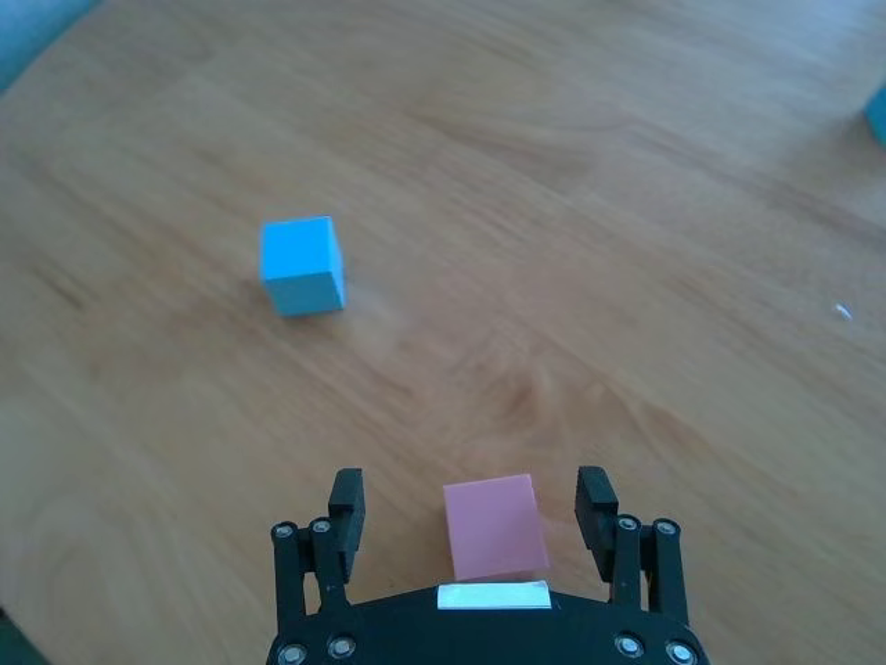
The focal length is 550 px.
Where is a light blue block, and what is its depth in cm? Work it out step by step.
Location: (302, 269)
Edges: (296, 221), (306, 313)
Apparent size = √((306 - 296)² + (313 - 221)²) = 93 px
Actual size ≈ 4.1 cm
Distance from the camera = focal length · actual size / apparent size = 550 · 4.1 / 93 = 24.2 cm
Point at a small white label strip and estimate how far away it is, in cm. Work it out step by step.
Location: (505, 595)
Edges: (438, 595), (548, 595)
Apparent size = 548 - 438 = 110 px
Actual size ≈ 2.2 cm
Distance from the camera = focal length · actual size / apparent size = 550 · 2.2 / 110 = 11.0 cm
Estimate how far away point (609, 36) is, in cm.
33.9
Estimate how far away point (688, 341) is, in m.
0.239
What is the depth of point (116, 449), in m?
0.220
